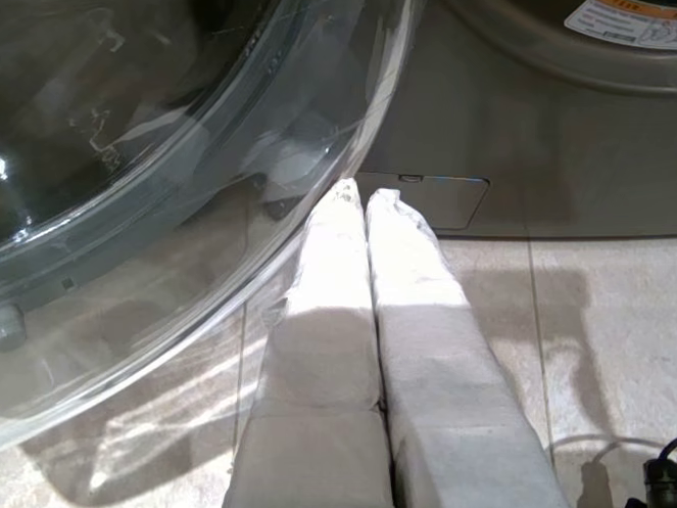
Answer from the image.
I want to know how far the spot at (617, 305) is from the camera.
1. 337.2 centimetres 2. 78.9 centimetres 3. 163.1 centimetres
2.
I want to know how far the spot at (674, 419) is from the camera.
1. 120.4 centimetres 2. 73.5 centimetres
2.
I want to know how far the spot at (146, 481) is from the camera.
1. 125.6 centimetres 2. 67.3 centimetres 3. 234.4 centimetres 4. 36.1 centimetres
2.
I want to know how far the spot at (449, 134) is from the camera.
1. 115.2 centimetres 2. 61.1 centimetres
2.
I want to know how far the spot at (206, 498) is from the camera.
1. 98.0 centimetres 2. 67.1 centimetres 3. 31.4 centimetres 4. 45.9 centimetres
2.
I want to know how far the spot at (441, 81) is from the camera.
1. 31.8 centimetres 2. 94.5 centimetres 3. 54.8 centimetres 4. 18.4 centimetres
3.
